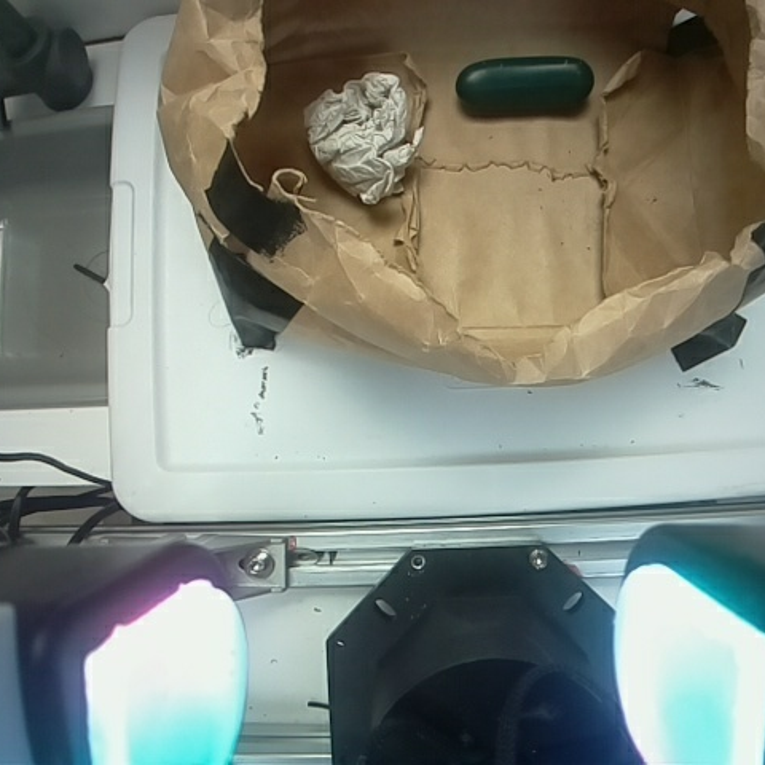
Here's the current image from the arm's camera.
If the robot picked up the crumpled whitish paper ball and set it down at the grey bin at (5, 271), would the object move farther from the camera or closer to the camera?
Farther.
The crumpled whitish paper ball is the destination. Which way should the pickle be pushed: left or right?
Left.
With respect to the crumpled whitish paper ball, is the white lid on the right or the left as seen in the photo?
Right.
How should the grey bin at (5, 271) be displaced, using the camera's left/right, up/down and forward/back directions, so that it sits where the pickle at (523, 85) is?
Right: 36.5 centimeters, up: 7.6 centimeters, back: 9.6 centimeters.
Image-space vertical direction needed to move the white lid onto the pickle: up or down?
Up.
Toward the crumpled whitish paper ball, does the grey bin at (5, 271) need to move up or down in the image?
Up.
At a 5.9 centimeters opening, is the pickle too wide for the gripper fingers? (yes/no)
No.
